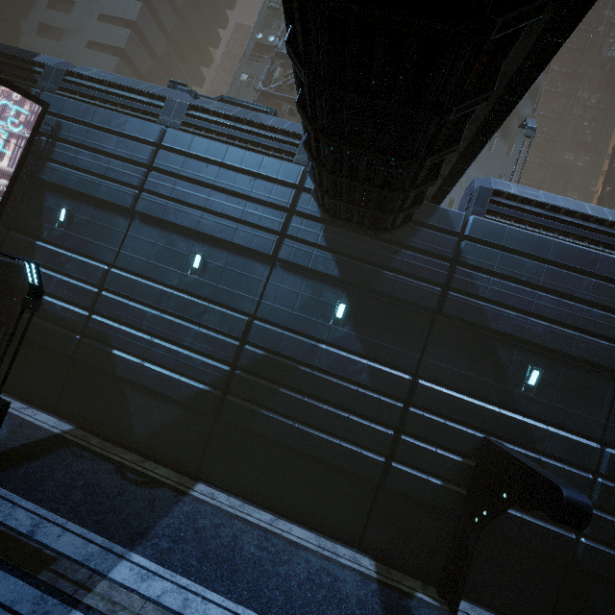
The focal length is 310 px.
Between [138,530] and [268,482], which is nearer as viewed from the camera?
[138,530]

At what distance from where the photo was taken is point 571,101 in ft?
158

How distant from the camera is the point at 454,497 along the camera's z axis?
9.77 m

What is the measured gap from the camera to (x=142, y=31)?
30.8m

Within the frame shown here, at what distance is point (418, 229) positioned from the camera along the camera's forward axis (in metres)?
10.8

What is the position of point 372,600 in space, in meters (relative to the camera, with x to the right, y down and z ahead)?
(1.75, 7.87, 8.27)

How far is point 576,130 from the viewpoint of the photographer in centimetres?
4934

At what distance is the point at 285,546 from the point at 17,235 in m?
15.1

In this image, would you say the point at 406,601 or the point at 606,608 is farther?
the point at 606,608

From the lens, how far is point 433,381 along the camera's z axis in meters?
10.6

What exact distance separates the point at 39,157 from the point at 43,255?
4087 mm

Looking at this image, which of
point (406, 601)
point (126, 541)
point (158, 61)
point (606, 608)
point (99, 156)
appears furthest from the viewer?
point (158, 61)

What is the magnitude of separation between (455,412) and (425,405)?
989 mm

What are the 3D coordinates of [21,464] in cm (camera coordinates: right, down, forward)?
(-801, 440, 862)

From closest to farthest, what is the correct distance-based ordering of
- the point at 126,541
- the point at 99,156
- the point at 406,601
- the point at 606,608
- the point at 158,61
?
1. the point at 126,541
2. the point at 406,601
3. the point at 606,608
4. the point at 99,156
5. the point at 158,61

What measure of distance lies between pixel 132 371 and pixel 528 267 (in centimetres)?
1430

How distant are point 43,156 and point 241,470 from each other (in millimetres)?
14703

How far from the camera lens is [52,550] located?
259 inches

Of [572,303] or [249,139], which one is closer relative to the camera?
[572,303]

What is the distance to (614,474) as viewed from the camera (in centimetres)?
941

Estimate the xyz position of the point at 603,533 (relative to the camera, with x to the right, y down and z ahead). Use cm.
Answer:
(894, 682, 927)

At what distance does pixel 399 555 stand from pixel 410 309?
8.01 metres

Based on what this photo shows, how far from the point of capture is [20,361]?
39.2 feet
